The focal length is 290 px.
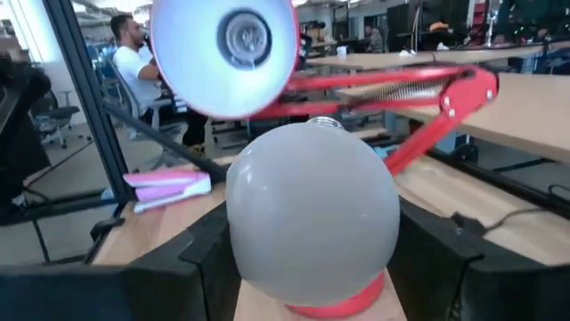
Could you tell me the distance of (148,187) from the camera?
644mm

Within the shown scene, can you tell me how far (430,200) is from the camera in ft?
1.744

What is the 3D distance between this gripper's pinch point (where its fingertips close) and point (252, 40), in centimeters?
22.8

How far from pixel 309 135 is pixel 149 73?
2.639 meters

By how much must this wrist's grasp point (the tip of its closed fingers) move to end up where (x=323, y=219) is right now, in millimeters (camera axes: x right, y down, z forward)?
(0, -3, -32)

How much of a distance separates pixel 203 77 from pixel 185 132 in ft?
8.811

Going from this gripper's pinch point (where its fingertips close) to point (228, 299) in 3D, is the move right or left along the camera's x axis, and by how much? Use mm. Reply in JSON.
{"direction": "left", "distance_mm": 26}

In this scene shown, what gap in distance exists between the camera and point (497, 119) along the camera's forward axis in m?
0.711

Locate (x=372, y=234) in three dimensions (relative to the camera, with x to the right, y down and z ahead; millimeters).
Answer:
(24, 20, 78)

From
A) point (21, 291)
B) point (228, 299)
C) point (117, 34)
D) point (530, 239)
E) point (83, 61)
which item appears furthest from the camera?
point (117, 34)

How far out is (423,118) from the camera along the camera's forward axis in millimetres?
865

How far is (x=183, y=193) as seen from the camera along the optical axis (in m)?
0.666

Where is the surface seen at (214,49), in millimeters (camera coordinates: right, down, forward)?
(-69, -110, 280)

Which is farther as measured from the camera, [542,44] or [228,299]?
[542,44]

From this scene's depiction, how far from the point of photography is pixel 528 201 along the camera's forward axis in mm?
484

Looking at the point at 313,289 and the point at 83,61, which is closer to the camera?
the point at 313,289

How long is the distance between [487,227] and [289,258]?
477 millimetres

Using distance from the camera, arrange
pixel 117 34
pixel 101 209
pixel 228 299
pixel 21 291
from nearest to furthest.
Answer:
pixel 21 291 < pixel 228 299 < pixel 101 209 < pixel 117 34

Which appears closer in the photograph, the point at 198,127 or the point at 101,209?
the point at 101,209

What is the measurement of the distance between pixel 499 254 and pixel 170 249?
0.072m

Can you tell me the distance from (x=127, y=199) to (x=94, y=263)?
0.760ft

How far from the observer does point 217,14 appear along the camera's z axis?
10.71 inches

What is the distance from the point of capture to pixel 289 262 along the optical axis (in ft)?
0.257

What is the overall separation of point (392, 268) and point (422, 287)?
1.6 cm

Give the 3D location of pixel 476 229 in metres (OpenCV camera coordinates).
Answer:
(0.277, 0.098, 0.408)

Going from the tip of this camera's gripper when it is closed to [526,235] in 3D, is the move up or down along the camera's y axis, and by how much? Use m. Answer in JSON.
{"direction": "down", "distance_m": 0.089}

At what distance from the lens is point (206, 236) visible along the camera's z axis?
0.070 meters
